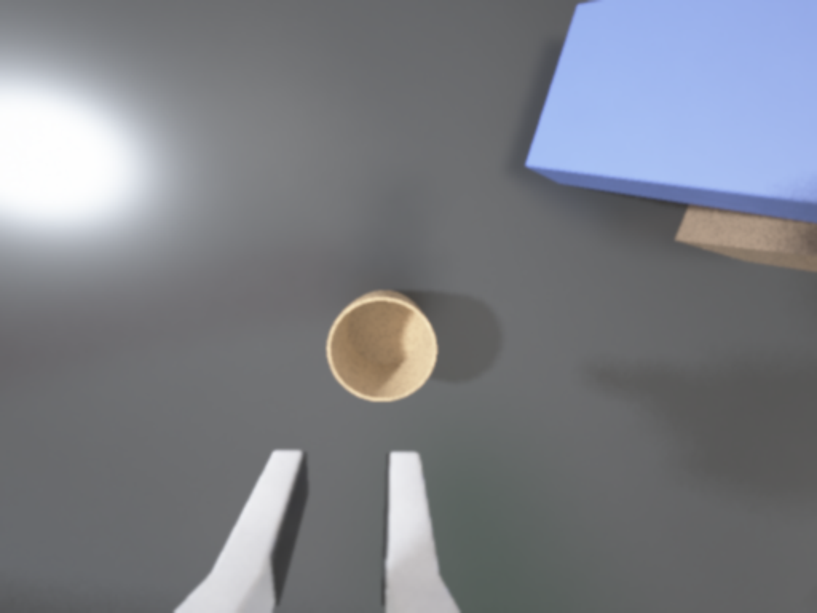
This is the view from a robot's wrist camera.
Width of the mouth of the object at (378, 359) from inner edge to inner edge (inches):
1.7 inches
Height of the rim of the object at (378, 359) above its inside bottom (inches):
1.3 inches
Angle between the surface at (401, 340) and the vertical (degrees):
90°
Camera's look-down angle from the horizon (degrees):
77°
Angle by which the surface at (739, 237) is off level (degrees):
90°
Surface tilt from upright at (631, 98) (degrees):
39°
